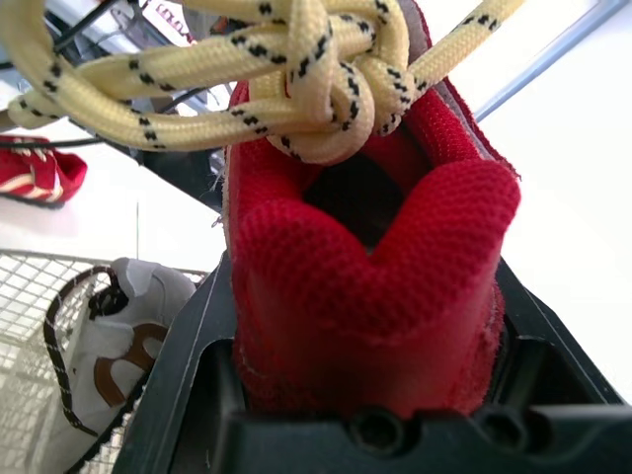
- Compute the depth of the red shoe near (370, 287) in camera coordinates. [inches] Number only.
= 2.2
- What is the true 3D distance from point (425, 124) to the red shoe near (370, 287)? [inches] Number only.
= 1.2
- Give an estimate of the distance between point (24, 97) and point (229, 294). [inches] Number only.
= 1.8
- what is distance of point (72, 387) to the camera
[inches] Number only.
= 9.9
- How far back from the lens is point (433, 75)? [inches] Number only.
= 2.4
- Is point (94, 193) farther from the camera than point (229, 294), or is it the other way around?
= point (94, 193)
- At what distance from the camera does point (425, 124) appear? [inches] Number only.
= 2.6
- What's the range from the camera to point (24, 97)? [inches] Number only.
= 2.4
